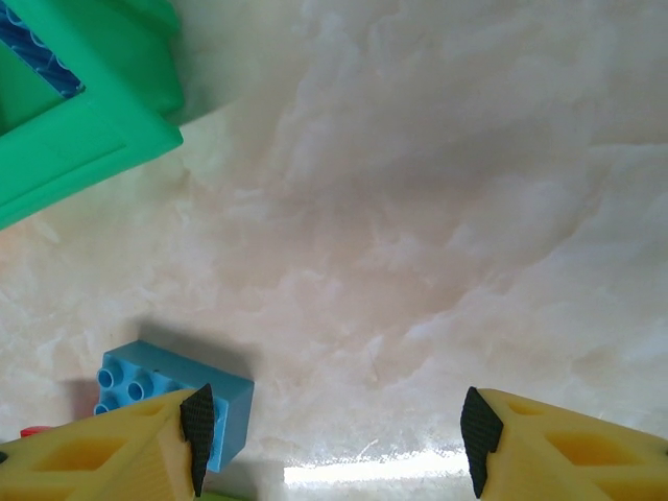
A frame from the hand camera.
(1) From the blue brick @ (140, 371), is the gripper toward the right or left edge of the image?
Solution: right
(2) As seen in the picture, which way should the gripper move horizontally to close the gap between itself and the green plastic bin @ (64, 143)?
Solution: left
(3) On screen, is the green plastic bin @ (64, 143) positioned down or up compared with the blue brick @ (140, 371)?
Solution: up
